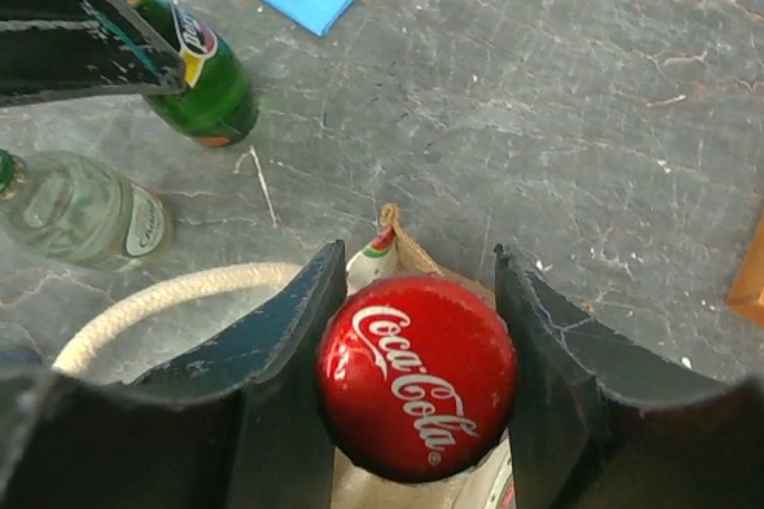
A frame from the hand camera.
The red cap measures 3.1cm across.
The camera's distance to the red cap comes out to 9.2cm.
